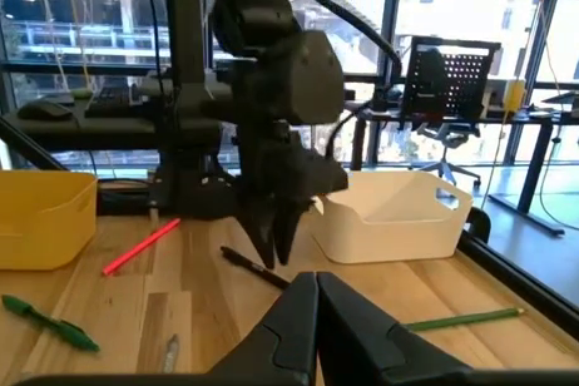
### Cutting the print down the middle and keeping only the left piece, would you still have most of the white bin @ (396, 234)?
no

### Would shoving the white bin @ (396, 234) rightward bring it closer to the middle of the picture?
no

